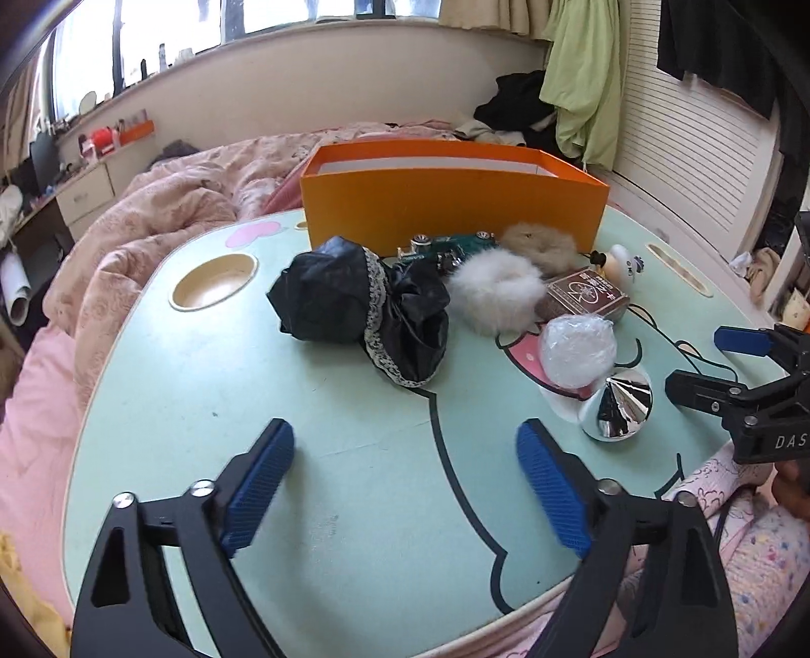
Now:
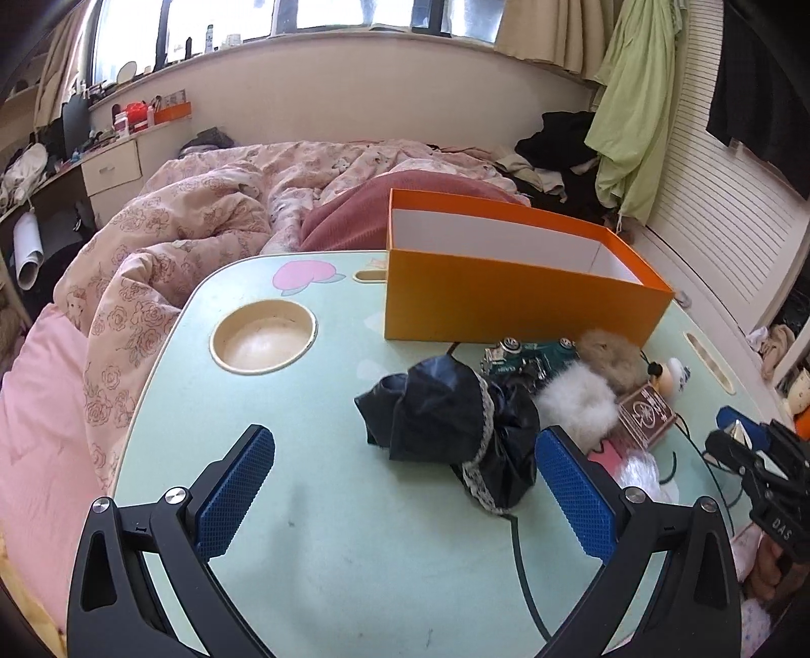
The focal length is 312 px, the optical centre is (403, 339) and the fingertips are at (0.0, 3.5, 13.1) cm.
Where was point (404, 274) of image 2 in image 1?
[317, 196]
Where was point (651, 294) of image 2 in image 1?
[582, 189]
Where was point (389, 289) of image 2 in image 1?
[307, 213]
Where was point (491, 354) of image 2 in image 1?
[403, 251]
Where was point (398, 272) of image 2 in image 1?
[312, 195]
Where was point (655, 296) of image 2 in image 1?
[589, 192]
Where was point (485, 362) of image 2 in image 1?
[399, 260]
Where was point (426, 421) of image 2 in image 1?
[316, 289]
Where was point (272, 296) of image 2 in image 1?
[223, 253]
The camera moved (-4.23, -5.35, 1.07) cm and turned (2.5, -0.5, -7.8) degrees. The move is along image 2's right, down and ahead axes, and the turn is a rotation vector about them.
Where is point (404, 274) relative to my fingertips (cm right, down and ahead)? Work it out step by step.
Same point in image 1: (317, 196)
Lens distortion: too large to triangulate
Depth by eye: about 17.4 cm
Right of the camera = (x - centre x) * depth / focal length = (404 - 403) * 17.4 / 312 = 0.1 cm
Down from the camera = (y - centre y) * depth / focal length = (274 - 339) * 17.4 / 312 = -3.6 cm
Offset = (right, down, depth) - fingertips = (0.1, -3.6, 17.4) - (0.0, 3.5, 13.1) = (0.1, -7.1, 4.3) cm
Would the fingertips close on that exact spot? no
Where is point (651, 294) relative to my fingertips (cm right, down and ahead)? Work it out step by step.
Same point in image 1: (582, 189)
Lens distortion: too large to triangulate
Depth by eye: about 18.3 cm
Right of the camera: about 19.3 cm
Down from the camera: about -3.5 cm
Offset = (right, down, depth) - fingertips = (19.3, -3.5, 18.3) - (0.0, 3.5, 13.1) = (19.3, -7.0, 5.2) cm
Would the fingertips close on that exact spot? no
